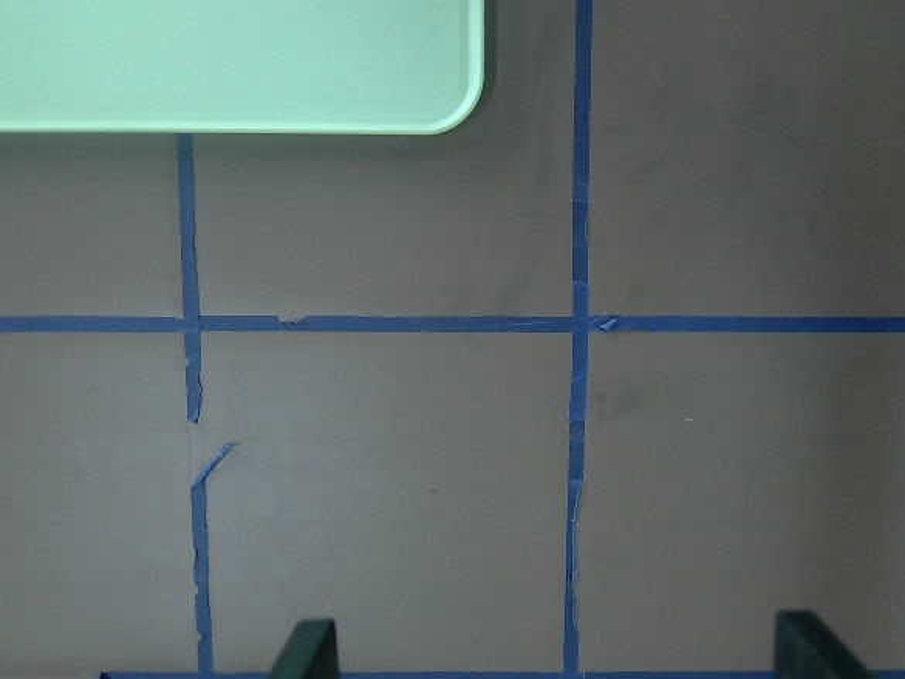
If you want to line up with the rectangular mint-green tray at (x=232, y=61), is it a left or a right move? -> left
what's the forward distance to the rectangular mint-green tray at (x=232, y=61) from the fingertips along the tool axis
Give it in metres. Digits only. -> 0.284
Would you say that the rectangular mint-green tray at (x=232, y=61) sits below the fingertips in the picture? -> no
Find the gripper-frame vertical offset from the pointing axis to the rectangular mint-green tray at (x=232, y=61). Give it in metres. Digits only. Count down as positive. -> -0.214
